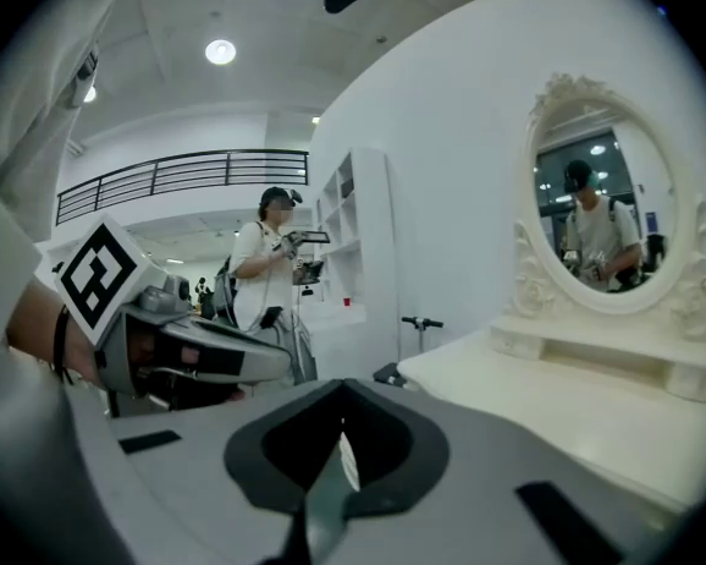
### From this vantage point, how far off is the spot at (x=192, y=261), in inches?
Roughly 169.2 inches.

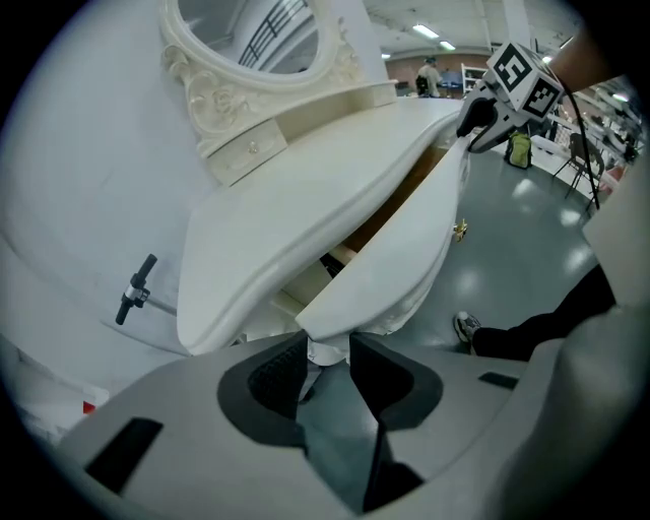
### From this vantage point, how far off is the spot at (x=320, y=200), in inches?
Roughly 5.0 inches.

